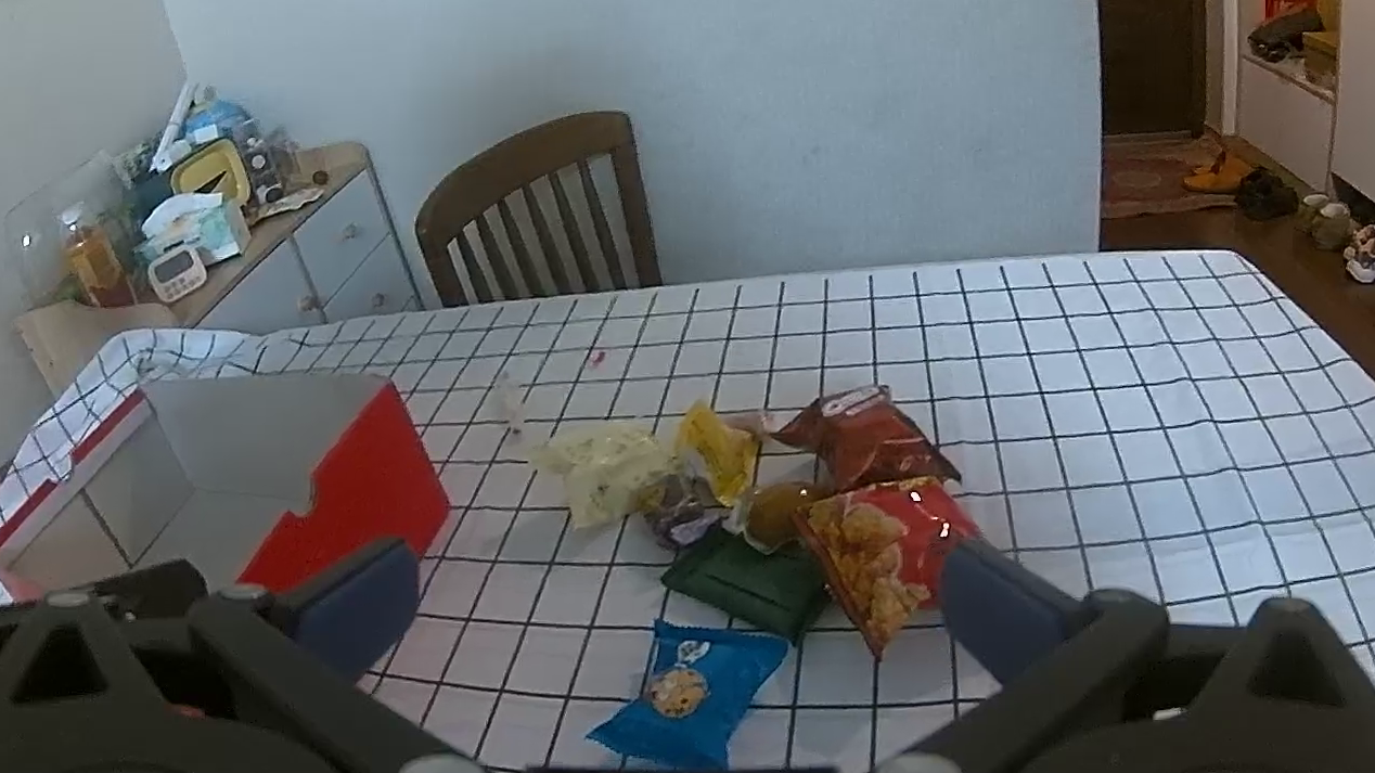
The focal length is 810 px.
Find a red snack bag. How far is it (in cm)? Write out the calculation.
Location: (878, 540)
Edge pixels: (831, 589), (957, 503)
Size in the image = √((957 − 831)² + (589 − 503)²) = 153 px
Actual size ≈ 7.4 cm
Depth = focal length × actual size ÷ size in the image = 810 × 7.4 ÷ 153 = 39.2 cm
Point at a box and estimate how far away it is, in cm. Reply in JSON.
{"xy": [265, 481], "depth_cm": 56.4}
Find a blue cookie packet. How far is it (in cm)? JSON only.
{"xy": [704, 678], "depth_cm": 34.5}
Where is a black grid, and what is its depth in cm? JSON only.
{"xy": [1149, 423], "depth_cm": 45.9}
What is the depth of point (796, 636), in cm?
38.3
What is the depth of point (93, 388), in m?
0.715
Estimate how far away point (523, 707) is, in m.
0.381
